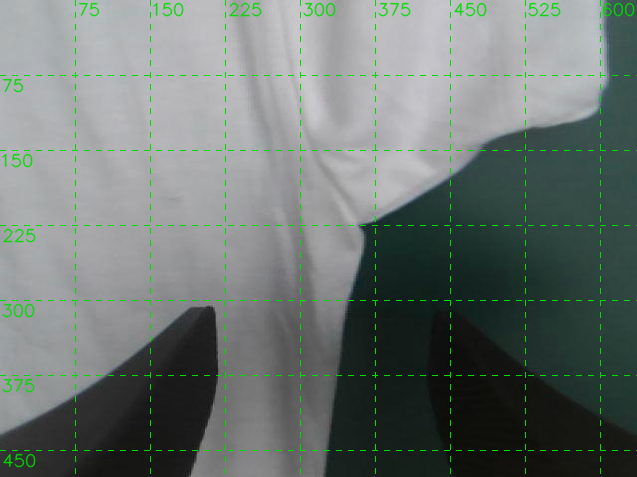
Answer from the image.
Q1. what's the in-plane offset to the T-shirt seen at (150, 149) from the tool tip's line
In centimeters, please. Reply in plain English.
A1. That's 5.0 cm to the left and 4.0 cm up.

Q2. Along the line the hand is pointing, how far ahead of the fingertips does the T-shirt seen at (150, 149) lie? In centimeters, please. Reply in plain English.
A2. About 3.9 cm, forward only.

